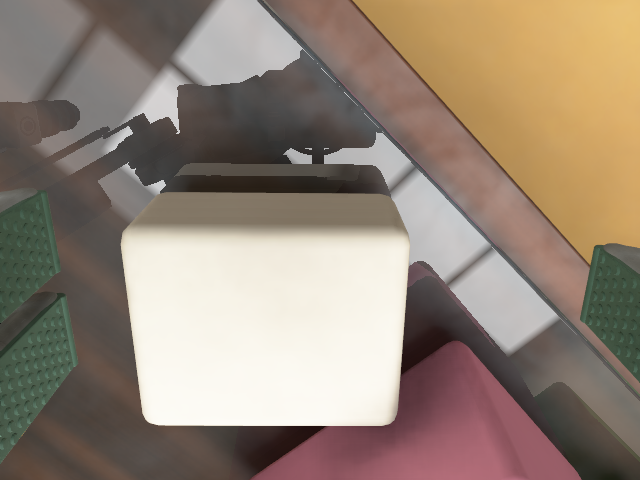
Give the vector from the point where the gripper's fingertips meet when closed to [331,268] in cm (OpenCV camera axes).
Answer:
(0.3, -0.2, 5.1)

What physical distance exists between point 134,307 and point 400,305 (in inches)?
4.41

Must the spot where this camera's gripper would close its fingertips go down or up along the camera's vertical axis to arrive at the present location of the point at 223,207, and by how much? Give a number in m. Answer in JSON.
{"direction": "up", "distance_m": 0.028}

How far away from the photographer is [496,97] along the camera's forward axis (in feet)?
2.926

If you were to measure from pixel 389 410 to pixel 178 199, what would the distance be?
137 mm

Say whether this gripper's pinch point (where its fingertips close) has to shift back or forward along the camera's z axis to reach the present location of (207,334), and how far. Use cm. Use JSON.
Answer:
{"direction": "forward", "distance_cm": 6.2}

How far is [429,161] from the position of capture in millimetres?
297

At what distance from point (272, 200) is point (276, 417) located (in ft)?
0.326

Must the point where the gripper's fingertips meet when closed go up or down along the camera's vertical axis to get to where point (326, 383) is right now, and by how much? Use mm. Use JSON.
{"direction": "down", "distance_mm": 51}

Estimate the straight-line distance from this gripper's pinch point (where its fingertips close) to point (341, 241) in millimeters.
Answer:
50

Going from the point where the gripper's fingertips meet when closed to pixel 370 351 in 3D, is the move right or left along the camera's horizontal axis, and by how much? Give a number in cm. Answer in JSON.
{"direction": "right", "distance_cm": 2.0}

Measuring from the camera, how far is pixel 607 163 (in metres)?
0.932

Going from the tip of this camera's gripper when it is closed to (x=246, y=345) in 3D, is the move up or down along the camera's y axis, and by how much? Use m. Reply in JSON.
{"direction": "down", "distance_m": 0.032}

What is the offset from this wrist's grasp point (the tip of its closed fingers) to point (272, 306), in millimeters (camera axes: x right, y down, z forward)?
(-22, 15, 57)

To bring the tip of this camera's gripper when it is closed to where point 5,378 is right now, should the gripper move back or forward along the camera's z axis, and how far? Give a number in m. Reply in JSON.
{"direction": "back", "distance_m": 0.031}

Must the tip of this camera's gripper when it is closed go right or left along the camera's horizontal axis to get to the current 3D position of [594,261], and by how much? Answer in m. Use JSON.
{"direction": "right", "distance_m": 0.082}

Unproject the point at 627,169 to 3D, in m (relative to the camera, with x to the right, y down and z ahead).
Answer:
(0.519, -0.119, 0.937)

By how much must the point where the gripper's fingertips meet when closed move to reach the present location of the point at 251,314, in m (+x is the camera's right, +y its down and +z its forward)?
(-0.031, 0.018, 0.059)

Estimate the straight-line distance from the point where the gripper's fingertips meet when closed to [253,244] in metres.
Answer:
0.057

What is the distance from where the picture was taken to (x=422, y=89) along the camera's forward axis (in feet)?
0.931
